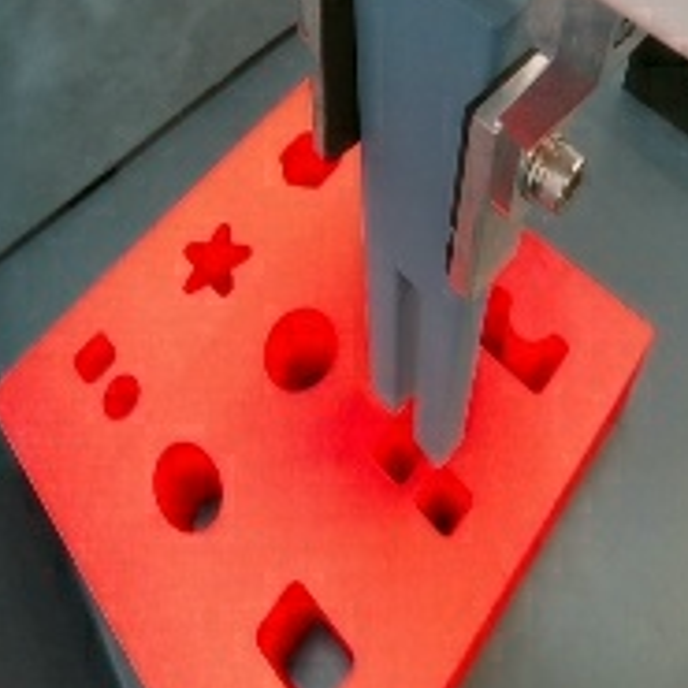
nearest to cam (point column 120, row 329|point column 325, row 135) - point column 325, row 135
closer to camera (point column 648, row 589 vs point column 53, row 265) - point column 648, row 589
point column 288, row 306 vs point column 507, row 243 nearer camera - point column 507, row 243
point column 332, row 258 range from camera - 30.2 centimetres
